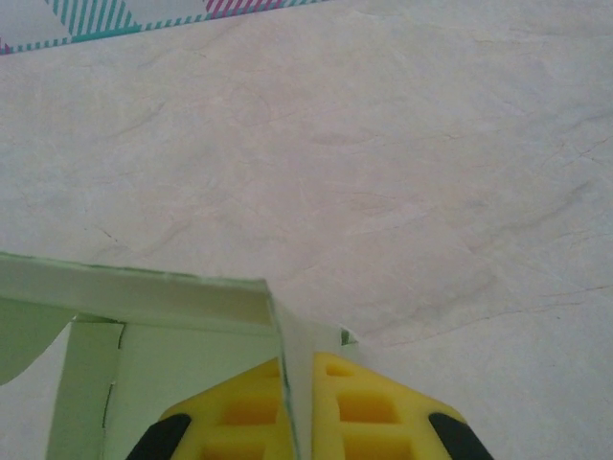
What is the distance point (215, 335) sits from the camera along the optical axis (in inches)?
8.49

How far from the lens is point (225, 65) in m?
0.366

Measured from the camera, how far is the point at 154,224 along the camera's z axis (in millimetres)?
293

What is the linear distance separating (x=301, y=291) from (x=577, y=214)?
0.185m

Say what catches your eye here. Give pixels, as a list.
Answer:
- paper box (144, 293)

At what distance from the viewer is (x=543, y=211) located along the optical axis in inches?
9.65

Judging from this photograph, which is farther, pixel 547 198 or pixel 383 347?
pixel 547 198

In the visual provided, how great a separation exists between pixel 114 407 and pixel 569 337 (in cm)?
25.9

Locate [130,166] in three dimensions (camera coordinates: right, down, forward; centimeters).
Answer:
(-14.9, -5.7, 32.6)

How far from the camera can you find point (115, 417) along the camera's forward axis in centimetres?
21.0

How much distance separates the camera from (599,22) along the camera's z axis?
1.019 ft

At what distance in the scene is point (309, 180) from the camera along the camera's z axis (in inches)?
11.31

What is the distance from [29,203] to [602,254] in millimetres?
435

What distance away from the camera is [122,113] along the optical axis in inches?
14.14

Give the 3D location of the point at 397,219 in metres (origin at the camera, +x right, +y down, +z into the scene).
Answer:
(0.066, -0.008, 0.260)

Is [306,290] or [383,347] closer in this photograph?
[383,347]

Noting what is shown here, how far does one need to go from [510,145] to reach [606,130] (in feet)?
0.212

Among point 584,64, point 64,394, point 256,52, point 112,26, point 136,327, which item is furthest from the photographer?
point 112,26
